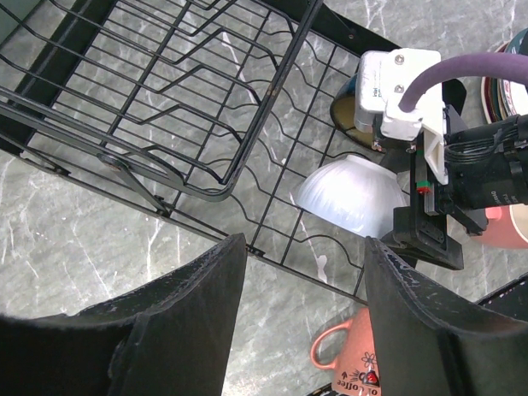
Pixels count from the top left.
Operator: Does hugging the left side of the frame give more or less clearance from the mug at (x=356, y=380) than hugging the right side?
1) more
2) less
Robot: 1)
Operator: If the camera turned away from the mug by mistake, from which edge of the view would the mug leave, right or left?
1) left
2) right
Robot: 2)
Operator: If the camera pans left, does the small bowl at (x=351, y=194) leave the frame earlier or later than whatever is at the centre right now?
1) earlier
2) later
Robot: 1)
